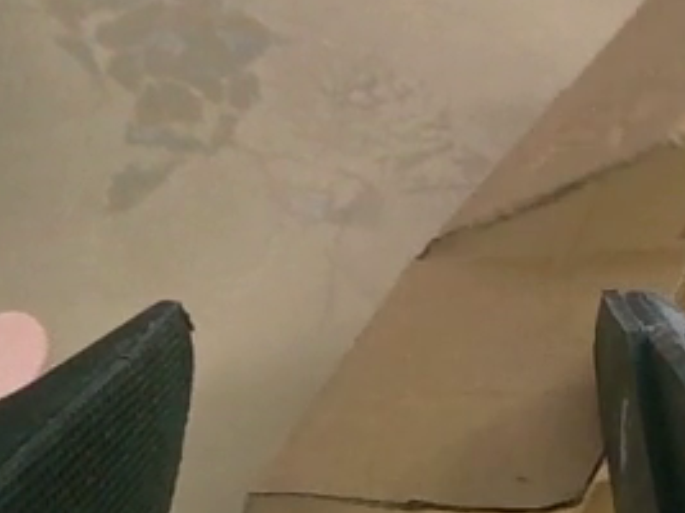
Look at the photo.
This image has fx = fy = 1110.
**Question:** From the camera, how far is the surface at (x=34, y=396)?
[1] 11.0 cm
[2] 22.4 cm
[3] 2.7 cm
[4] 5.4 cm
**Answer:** 1

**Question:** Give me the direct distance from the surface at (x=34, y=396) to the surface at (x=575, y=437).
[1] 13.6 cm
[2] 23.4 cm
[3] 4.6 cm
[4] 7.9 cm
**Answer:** 4

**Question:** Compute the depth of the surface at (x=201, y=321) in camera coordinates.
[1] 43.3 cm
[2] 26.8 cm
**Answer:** 1

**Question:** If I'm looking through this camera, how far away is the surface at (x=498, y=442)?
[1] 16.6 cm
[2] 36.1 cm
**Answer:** 1

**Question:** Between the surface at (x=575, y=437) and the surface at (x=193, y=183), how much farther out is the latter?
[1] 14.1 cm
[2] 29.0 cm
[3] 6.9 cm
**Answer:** 2

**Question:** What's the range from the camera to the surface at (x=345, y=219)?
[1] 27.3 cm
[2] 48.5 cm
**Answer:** 2

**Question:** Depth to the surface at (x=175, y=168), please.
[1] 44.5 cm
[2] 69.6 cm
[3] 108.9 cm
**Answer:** 1

